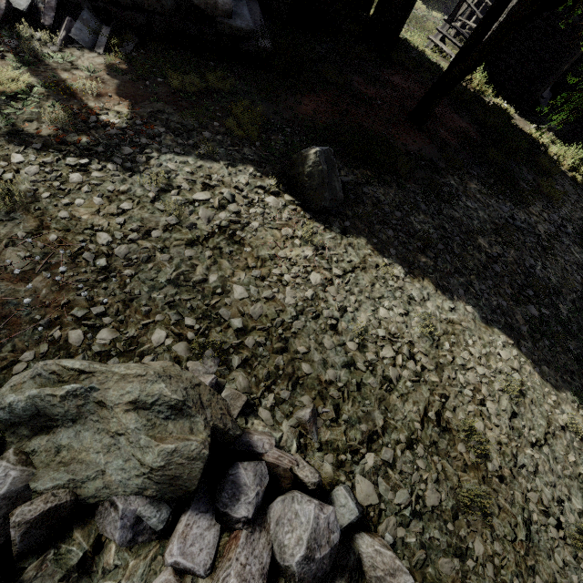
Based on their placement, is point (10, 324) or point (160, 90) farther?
point (160, 90)

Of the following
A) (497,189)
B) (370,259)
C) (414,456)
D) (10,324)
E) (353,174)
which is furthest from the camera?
(497,189)

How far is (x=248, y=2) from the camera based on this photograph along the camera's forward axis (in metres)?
7.73

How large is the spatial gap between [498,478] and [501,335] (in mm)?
2439

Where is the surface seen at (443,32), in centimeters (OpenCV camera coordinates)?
(696, -1189, 1338)

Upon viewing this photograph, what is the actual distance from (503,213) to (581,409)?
4889 millimetres

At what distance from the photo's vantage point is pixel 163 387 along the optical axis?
2.22 meters

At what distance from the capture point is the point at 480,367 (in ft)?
15.4

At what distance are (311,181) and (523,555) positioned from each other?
18.6ft

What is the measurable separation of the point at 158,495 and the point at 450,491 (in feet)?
10.9

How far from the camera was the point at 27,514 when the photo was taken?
6.59 feet

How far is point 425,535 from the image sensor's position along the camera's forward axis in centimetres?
319

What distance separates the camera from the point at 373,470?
3352mm

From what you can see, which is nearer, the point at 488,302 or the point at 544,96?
the point at 488,302

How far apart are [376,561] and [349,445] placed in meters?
1.00

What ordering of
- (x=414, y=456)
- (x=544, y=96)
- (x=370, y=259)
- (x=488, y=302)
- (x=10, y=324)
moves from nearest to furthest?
(x=10, y=324) < (x=414, y=456) < (x=370, y=259) < (x=488, y=302) < (x=544, y=96)

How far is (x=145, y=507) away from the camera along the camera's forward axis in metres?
2.18

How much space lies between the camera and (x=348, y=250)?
5.06 metres

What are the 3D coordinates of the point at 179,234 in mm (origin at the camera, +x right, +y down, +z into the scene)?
(-1579, -806, 4125)

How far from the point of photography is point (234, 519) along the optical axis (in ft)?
7.53

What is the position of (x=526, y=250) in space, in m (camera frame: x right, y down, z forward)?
(5.80, -1.02, 7.18)

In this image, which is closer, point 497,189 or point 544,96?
point 497,189

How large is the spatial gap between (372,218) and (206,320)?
3831mm
